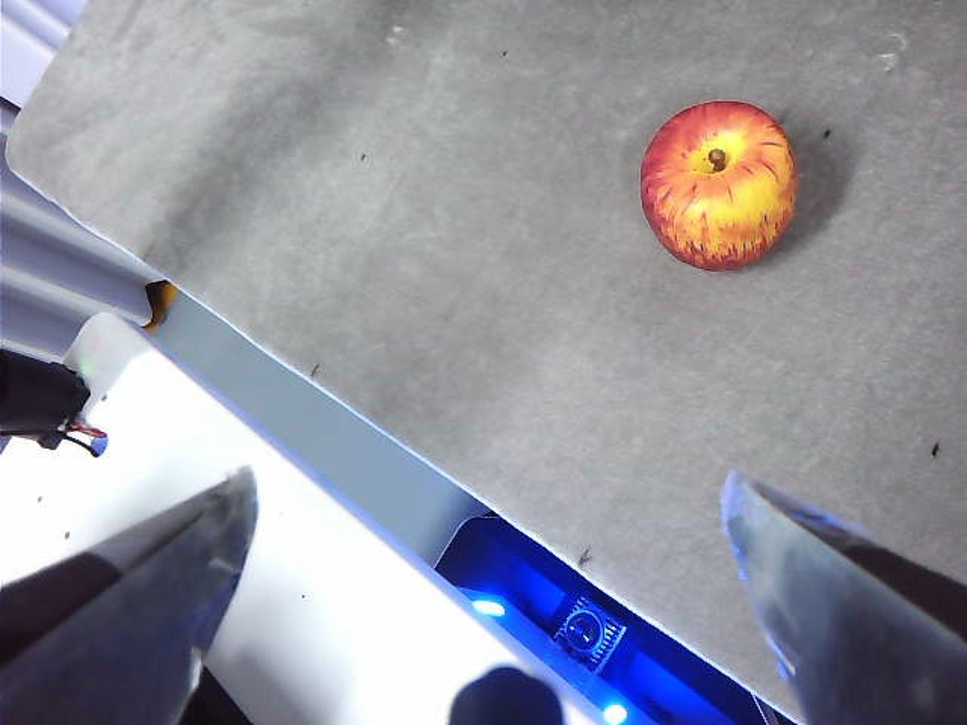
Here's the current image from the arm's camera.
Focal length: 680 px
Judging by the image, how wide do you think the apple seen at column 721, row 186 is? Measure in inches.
Approx. 2.6 in.
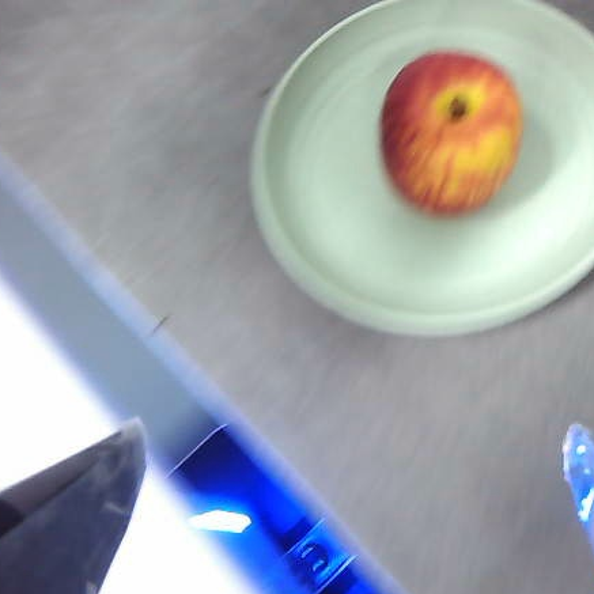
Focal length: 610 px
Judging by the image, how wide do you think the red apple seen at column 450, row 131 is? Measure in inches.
Approx. 2.5 in.
